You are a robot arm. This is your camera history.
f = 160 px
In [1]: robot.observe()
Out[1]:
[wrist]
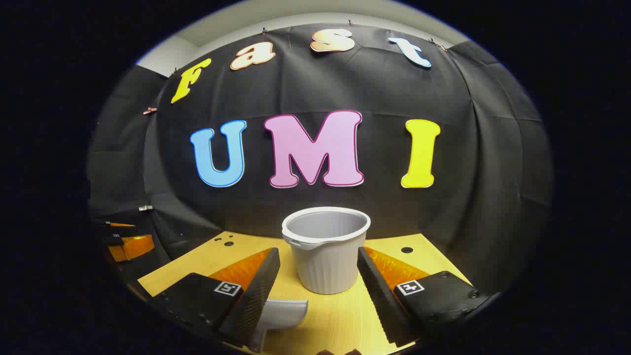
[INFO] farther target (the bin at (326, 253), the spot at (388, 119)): The spot at (388, 119).
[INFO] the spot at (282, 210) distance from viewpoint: 64.6 cm.
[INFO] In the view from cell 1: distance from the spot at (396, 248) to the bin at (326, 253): 40.3 cm.
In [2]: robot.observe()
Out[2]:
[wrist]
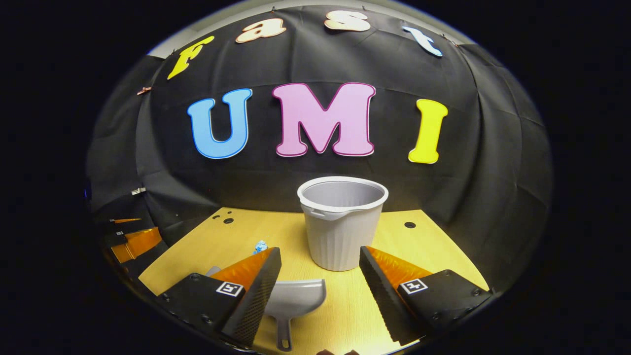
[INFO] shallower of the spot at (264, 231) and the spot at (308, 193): The spot at (308, 193).
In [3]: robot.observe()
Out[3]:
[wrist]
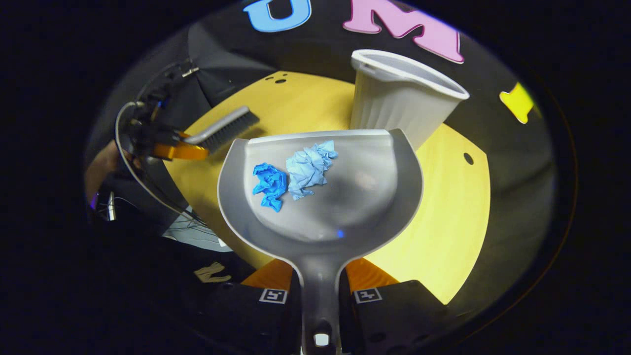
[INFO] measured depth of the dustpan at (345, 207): 14.6 cm.
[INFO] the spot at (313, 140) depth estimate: 16.6 cm.
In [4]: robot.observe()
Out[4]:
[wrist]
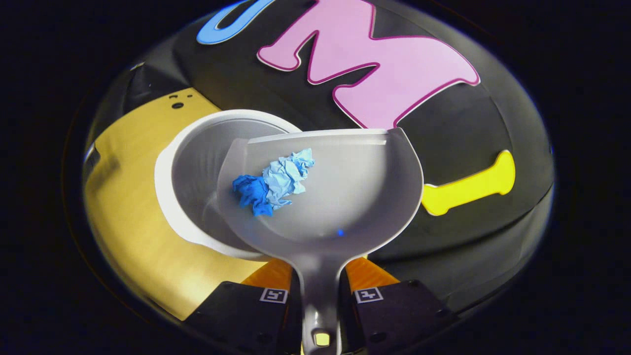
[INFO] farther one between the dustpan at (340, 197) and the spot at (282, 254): The dustpan at (340, 197).
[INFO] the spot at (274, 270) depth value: 9.6 cm.
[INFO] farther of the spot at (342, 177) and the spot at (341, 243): The spot at (342, 177).
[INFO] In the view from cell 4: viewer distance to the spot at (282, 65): 20.4 cm.
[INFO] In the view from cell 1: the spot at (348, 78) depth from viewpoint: 46.5 cm.
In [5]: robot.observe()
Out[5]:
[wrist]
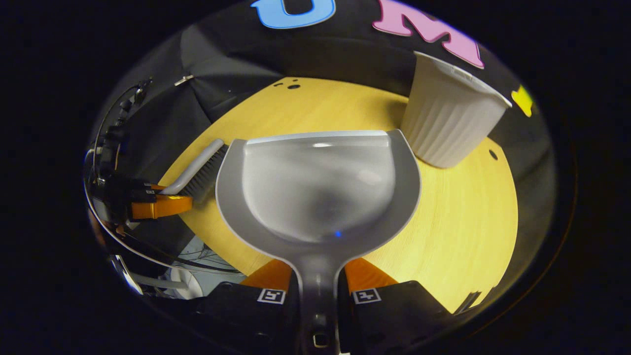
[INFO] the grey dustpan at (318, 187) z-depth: 16.2 cm.
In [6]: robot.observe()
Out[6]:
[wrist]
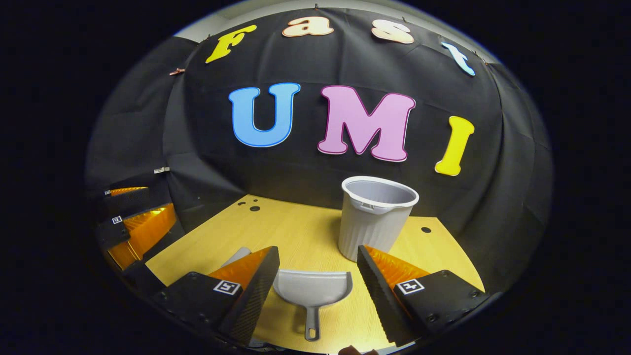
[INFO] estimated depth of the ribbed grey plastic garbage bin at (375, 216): 32.4 cm.
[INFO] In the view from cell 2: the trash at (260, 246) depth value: 45.9 cm.
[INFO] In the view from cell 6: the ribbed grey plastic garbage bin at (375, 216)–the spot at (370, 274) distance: 24.9 cm.
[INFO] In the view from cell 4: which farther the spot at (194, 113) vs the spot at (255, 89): The spot at (194, 113).
